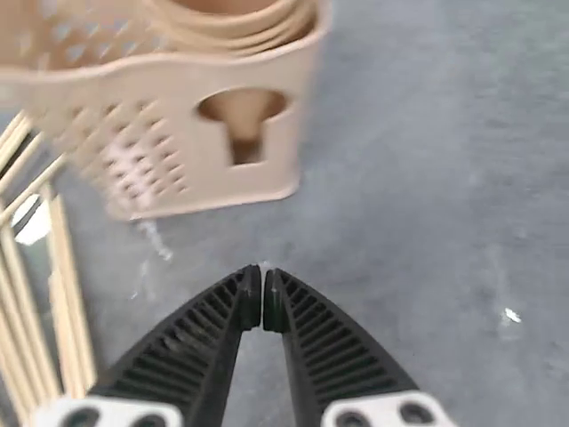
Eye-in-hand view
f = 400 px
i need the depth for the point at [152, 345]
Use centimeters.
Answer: about 9.2 centimeters
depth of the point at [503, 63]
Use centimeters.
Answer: about 37.6 centimeters
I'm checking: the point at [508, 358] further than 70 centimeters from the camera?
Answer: no
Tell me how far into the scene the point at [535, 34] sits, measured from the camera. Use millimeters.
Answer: about 393 millimeters
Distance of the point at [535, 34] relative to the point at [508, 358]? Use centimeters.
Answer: about 31.2 centimeters
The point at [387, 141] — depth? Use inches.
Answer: about 13.3 inches
